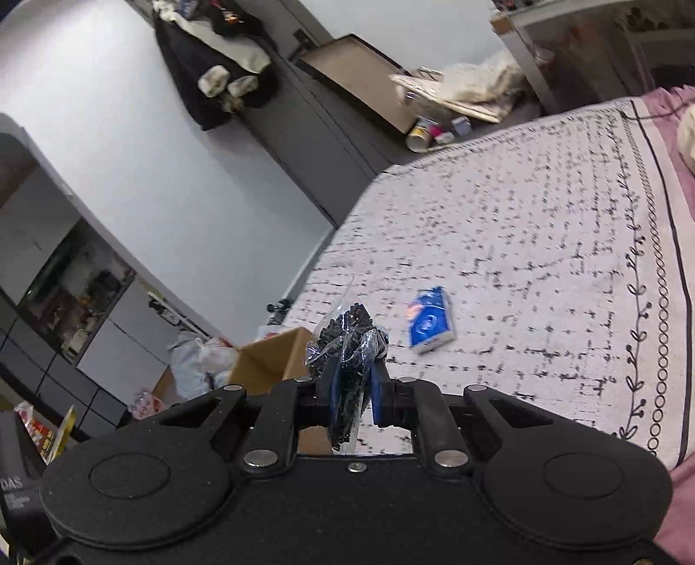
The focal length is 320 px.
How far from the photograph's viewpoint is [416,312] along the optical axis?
38.1 centimetres

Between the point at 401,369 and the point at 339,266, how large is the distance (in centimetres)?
30.4

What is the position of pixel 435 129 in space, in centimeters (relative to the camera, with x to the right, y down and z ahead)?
(23.1, -46.6, 86.3)

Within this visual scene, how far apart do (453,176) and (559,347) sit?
1.440 feet

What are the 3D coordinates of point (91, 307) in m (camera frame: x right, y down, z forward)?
(-2.219, 0.168, 2.034)

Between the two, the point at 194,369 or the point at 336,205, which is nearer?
the point at 194,369

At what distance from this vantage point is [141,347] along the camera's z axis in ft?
6.877

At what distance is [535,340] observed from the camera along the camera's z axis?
0.262m

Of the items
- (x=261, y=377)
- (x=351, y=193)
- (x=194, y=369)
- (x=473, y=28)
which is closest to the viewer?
(x=261, y=377)

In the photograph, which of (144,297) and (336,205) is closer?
(336,205)

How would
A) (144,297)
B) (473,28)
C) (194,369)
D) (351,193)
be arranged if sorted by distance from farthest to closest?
(144,297) > (351,193) > (194,369) > (473,28)

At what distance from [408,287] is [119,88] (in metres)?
1.632

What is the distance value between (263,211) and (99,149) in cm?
92.7

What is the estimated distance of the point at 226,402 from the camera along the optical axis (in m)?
0.079

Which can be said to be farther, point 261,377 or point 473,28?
point 473,28

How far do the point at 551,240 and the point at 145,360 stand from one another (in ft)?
8.782

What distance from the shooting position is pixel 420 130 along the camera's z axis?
34.45 inches

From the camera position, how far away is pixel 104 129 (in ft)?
3.285

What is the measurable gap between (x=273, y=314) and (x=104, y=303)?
1.658 meters

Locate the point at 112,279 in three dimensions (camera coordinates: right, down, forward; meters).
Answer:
(-2.030, -0.060, 2.126)

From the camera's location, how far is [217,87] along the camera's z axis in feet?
3.487

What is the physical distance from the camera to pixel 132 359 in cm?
203.6

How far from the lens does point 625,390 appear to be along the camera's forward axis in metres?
0.179
